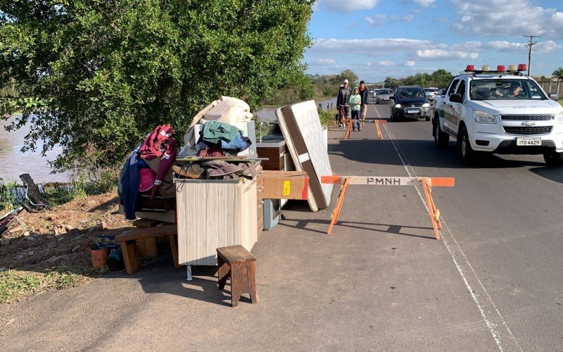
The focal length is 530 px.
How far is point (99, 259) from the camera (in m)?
6.238
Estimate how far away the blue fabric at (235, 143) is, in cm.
599.2
